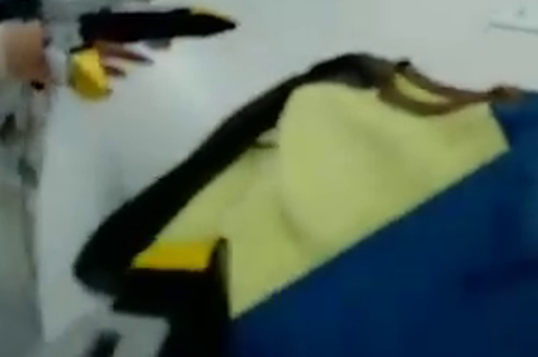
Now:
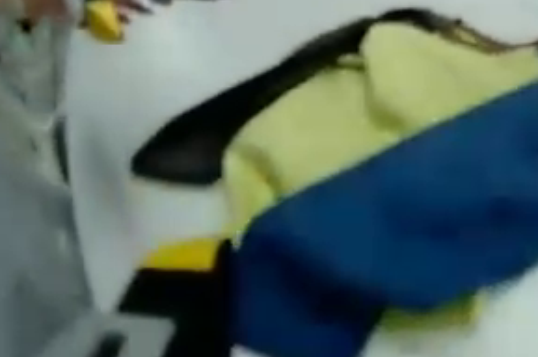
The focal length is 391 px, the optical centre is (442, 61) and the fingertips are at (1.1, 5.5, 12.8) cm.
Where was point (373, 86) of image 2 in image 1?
[282, 185]
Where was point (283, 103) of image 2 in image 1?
[217, 188]
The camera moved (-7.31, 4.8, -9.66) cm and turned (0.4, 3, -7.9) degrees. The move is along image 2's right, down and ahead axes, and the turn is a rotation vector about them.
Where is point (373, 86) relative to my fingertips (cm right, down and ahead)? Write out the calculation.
Match in image 1: (282, 185)
Lens distortion: too large to triangulate
Depth by eye ≈ 33.0 cm
Right of the camera ≈ -6.0 cm
Down from the camera ≈ 2.1 cm
Offset = (right, down, depth) - fingertips = (-6.0, 2.1, 33.0) - (1.1, 5.5, 12.8) = (-7.1, -3.4, 20.2) cm
Would the fingertips close on that exact spot? no
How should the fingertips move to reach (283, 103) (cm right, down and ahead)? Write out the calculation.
Match in image 1: (217, 188)
Lens distortion: too large to triangulate
Depth by eye ≈ 31.6 cm
Right of the camera ≈ -13.7 cm
Down from the camera ≈ 3.6 cm
Offset = (right, down, depth) - fingertips = (-13.7, 3.6, 31.6) - (1.1, 5.5, 12.8) = (-14.8, -1.9, 18.8) cm
Would the fingertips close on that exact spot? no
